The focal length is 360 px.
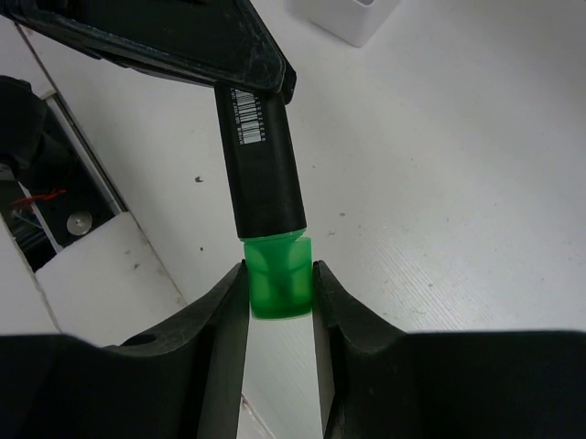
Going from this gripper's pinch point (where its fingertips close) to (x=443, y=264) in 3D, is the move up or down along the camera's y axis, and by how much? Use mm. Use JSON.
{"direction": "down", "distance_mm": 30}

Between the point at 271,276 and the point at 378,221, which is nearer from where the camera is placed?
the point at 271,276

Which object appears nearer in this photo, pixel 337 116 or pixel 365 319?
pixel 365 319

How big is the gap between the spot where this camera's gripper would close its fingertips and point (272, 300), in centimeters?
1.9

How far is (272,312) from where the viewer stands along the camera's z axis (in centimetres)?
13.4

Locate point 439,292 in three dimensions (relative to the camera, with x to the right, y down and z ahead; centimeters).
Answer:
(16.5, 8.0, 41.0)

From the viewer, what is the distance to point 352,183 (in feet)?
1.461

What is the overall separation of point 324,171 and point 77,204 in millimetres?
303

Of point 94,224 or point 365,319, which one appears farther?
point 94,224

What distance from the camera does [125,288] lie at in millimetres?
411

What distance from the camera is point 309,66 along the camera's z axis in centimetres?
49.1

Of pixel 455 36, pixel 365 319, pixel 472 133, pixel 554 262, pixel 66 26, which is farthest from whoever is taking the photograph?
pixel 455 36

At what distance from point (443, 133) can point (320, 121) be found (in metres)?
0.160

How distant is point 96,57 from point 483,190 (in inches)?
17.11

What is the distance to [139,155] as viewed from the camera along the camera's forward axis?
456mm

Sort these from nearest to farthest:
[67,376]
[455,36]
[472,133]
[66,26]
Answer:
[67,376]
[66,26]
[472,133]
[455,36]

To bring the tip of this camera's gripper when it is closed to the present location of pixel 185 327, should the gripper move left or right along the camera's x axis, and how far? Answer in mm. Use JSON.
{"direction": "left", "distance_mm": 20}

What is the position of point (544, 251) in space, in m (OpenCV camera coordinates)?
(0.294, 0.034, 0.422)

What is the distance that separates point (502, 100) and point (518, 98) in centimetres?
2.3

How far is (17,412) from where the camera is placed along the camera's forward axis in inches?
1.17

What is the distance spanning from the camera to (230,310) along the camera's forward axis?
96 mm

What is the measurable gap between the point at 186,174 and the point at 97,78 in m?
0.194

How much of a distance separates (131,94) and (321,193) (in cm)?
28.8

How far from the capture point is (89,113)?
1.548 ft

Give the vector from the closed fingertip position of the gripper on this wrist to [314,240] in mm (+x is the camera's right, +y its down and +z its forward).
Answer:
(28, 3, 277)

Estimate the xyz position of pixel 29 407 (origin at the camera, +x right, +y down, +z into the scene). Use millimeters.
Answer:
(-22, 16, 30)

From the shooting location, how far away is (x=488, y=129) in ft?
1.521
